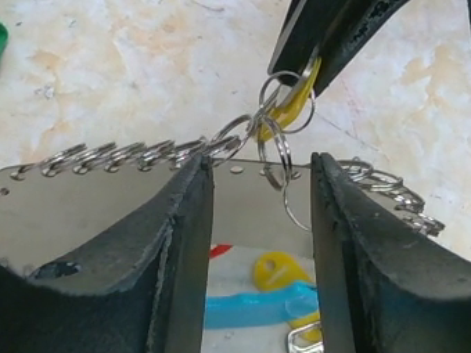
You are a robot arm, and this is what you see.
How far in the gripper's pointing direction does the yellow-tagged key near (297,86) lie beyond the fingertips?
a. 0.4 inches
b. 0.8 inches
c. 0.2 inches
b
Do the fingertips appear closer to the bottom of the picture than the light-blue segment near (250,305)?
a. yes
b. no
b
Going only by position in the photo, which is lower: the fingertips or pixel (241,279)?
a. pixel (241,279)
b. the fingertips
a
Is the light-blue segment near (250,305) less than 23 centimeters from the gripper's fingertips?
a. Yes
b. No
a
